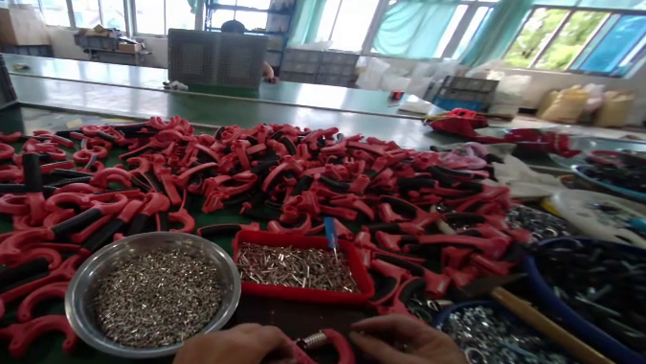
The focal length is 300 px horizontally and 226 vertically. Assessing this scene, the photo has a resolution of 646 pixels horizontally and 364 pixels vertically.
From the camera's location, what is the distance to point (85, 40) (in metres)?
4.749

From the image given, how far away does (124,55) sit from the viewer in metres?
4.978

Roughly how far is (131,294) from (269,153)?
0.488m

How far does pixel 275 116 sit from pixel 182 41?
5435mm

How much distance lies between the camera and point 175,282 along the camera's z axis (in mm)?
347

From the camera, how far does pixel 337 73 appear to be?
5.189 metres

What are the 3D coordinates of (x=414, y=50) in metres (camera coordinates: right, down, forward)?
(1.644, -3.330, 6.259)

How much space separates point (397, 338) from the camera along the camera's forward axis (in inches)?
13.58

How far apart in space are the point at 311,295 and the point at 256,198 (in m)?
0.262

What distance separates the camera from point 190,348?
0.234 m

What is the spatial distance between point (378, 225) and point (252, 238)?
0.808 feet

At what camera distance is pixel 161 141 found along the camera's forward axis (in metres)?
0.648

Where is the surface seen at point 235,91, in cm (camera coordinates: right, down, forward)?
(-56.5, -79.7, 185.3)

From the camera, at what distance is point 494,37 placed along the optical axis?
624.0 cm

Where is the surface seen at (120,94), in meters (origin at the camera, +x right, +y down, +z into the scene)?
(-4.796, -2.824, 5.987)

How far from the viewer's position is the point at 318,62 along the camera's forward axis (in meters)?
5.003
